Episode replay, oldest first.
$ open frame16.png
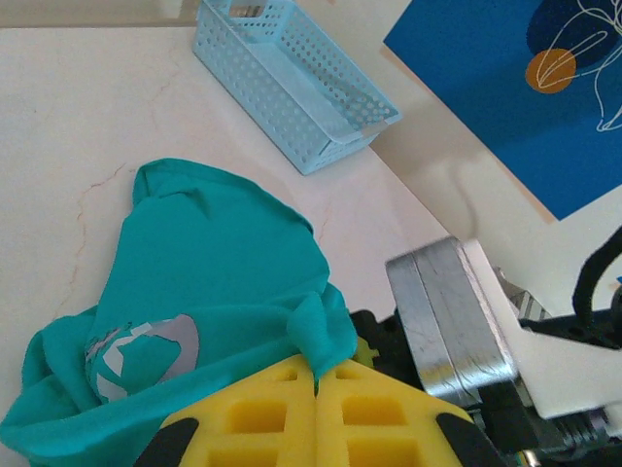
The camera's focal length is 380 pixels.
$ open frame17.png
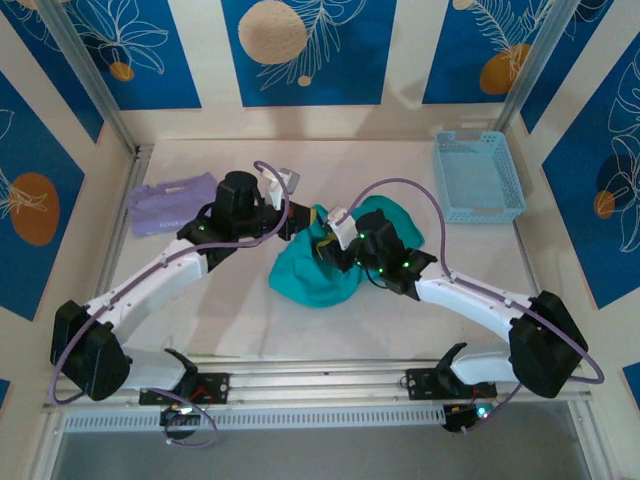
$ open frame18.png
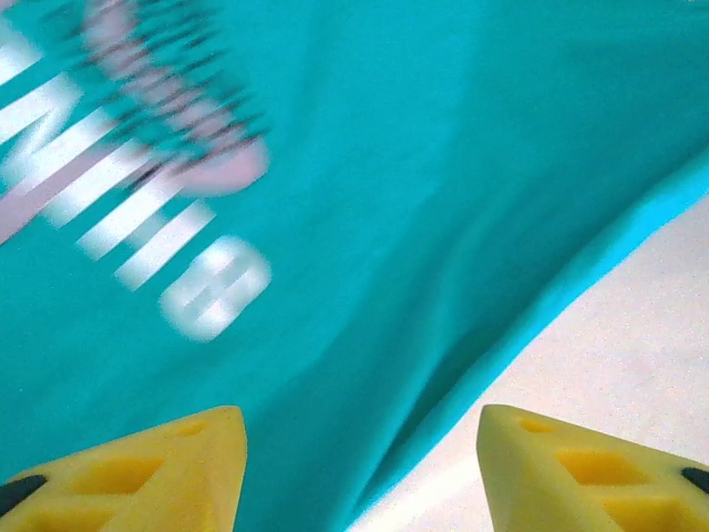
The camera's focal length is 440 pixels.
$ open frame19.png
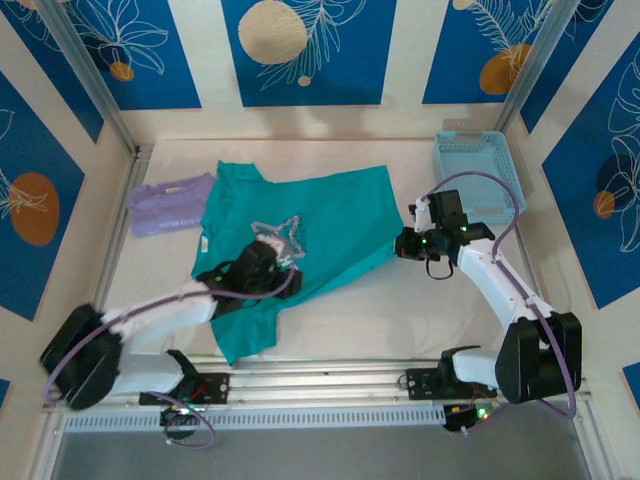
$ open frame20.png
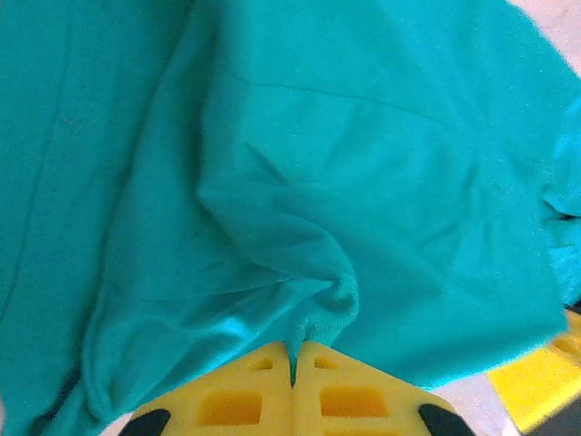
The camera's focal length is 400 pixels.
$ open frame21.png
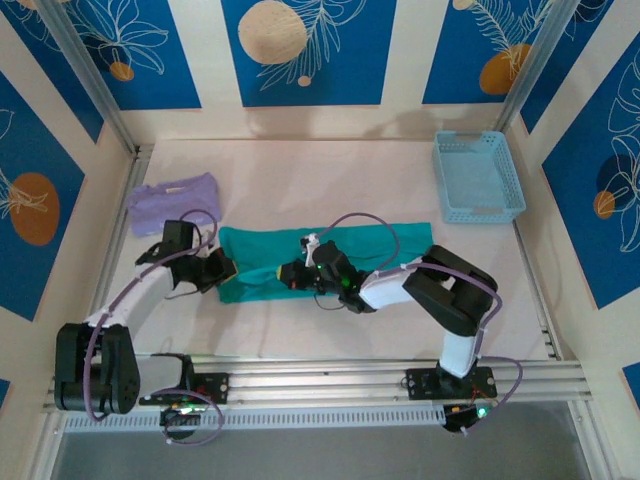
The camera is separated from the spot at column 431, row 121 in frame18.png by 21 centimeters.
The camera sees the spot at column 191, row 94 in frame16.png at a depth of 52 centimeters.
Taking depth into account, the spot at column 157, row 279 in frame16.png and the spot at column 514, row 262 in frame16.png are 60 centimeters apart.
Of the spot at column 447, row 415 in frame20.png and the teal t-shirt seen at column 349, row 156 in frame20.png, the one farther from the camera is the teal t-shirt seen at column 349, row 156 in frame20.png.
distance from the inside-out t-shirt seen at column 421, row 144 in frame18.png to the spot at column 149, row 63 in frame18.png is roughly 12 centimeters
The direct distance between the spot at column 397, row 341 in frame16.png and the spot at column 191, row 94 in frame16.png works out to 48 centimeters.
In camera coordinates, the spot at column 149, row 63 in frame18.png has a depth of 18 centimeters.
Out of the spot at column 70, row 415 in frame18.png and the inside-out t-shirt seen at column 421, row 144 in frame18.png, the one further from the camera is the inside-out t-shirt seen at column 421, row 144 in frame18.png.
